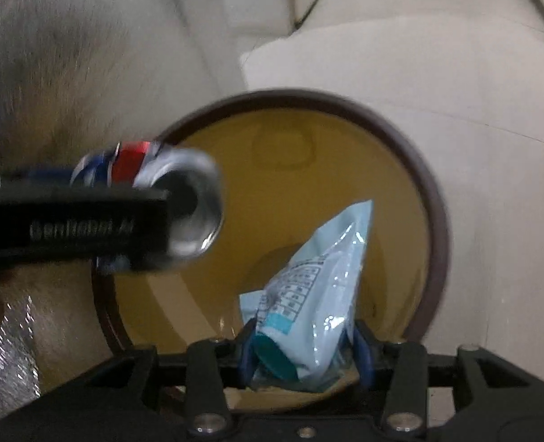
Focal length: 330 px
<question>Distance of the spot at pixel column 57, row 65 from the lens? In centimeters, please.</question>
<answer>Its depth is about 22.2 cm.</answer>
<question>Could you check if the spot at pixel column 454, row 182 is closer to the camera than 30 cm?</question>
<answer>no</answer>
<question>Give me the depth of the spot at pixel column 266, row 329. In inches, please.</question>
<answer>4.3 in, roughly.</answer>
